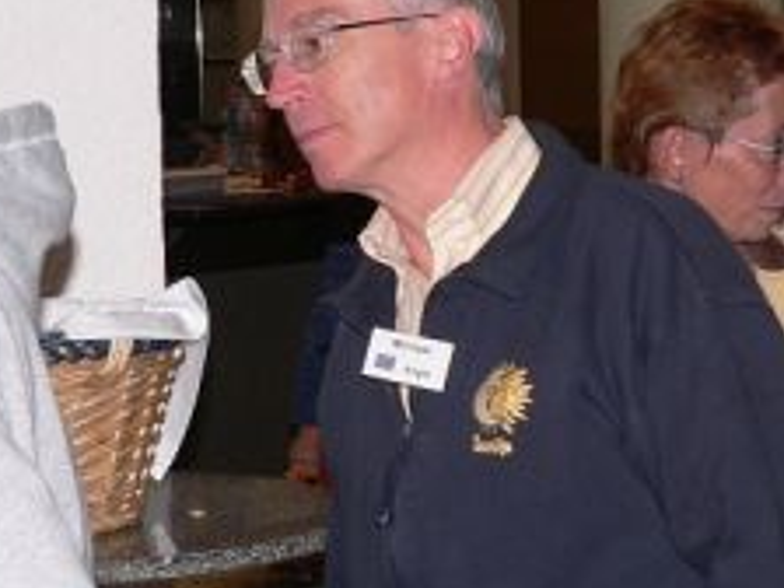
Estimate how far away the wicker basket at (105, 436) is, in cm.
199.0
